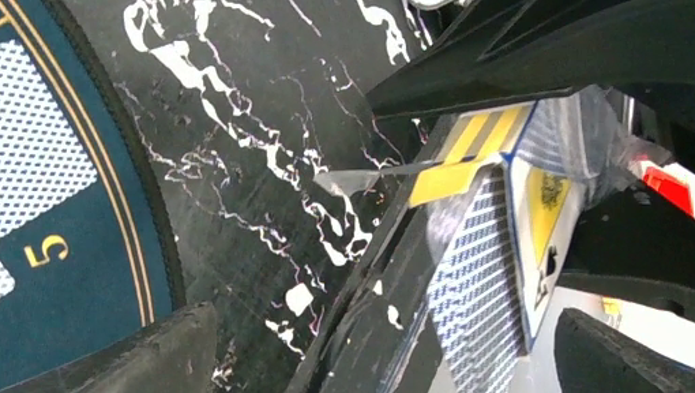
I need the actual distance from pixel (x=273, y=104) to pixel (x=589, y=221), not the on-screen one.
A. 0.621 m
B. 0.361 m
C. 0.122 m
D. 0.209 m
D. 0.209 m
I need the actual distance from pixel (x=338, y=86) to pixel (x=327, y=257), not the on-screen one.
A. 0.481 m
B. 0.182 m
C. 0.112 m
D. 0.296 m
C. 0.112 m
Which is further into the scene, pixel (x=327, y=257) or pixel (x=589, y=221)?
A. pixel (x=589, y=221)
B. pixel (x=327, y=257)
B. pixel (x=327, y=257)
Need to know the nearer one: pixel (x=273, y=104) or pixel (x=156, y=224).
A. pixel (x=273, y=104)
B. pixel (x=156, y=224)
B. pixel (x=156, y=224)
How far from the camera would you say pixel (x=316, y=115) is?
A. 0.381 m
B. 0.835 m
A. 0.381 m
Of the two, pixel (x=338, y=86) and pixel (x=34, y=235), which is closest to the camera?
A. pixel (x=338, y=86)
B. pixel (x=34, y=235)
B. pixel (x=34, y=235)
